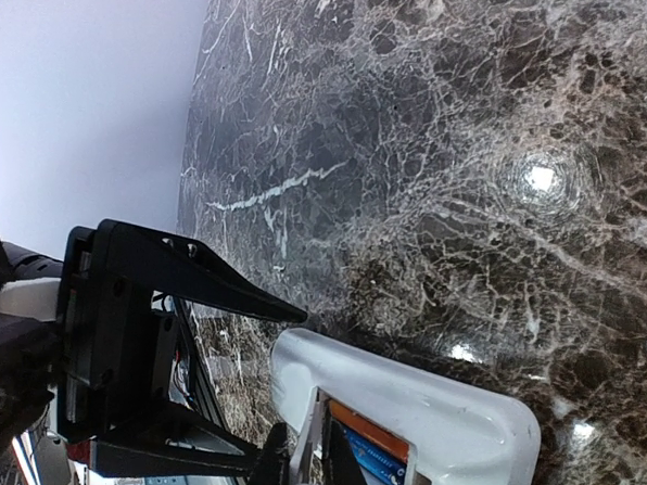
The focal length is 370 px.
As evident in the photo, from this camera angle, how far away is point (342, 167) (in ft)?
0.507

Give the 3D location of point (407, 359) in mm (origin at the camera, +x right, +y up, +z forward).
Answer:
(28, -38, 115)

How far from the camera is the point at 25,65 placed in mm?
467

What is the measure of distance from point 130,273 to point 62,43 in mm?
659

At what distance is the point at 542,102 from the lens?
75mm

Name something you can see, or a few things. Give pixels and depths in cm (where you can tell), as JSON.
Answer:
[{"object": "blue battery", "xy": [379, 462], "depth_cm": 9.5}, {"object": "battery cover", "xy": [313, 444]}, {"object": "orange-red battery", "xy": [371, 428], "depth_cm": 10.0}]

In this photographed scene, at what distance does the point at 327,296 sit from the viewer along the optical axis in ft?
0.530

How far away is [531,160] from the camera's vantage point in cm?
7.9

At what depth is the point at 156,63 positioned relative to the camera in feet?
1.885

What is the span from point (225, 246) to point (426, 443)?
26.7 cm

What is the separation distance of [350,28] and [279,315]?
0.425 feet

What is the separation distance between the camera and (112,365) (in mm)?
131

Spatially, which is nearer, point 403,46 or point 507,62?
point 507,62

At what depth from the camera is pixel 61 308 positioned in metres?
0.122

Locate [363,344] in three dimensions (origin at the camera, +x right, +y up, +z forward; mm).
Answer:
(15, -39, 138)

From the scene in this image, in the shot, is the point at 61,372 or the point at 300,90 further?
the point at 300,90

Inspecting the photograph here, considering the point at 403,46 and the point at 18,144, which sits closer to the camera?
the point at 403,46

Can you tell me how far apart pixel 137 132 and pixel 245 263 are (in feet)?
1.560
